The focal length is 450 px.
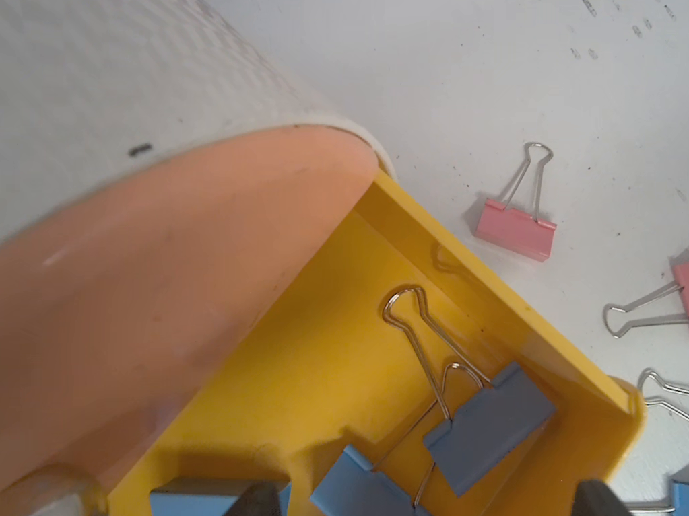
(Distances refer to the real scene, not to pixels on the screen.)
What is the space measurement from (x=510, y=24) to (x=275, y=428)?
316 millimetres

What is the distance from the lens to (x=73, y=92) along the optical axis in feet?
0.275

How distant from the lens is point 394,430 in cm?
19.9

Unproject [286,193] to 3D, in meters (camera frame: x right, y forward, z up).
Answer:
(-0.012, 0.109, 0.014)

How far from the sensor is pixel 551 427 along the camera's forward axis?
0.584ft

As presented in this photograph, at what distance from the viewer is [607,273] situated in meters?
0.288

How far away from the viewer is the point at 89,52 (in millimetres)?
91

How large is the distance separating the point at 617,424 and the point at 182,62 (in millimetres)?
150

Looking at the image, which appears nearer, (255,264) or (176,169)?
(176,169)

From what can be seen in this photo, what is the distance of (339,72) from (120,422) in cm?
30.1

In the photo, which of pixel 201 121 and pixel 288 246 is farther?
pixel 288 246

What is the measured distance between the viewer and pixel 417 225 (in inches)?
5.61

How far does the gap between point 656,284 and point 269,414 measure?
0.257 meters

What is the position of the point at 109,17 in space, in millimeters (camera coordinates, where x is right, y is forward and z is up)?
(-47, 99, 46)

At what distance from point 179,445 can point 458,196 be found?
21.9 cm

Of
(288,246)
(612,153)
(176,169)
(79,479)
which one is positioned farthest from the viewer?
(612,153)

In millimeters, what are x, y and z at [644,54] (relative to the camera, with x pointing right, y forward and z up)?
(227, 309, 144)

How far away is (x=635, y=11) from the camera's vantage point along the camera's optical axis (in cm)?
31.6

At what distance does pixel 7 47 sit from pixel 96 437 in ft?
0.237

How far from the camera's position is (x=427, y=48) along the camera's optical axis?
0.342 metres

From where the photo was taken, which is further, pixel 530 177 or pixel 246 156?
pixel 530 177

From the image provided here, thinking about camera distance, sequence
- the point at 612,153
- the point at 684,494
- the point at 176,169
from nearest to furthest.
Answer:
the point at 176,169 → the point at 684,494 → the point at 612,153

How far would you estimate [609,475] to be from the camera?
0.120m
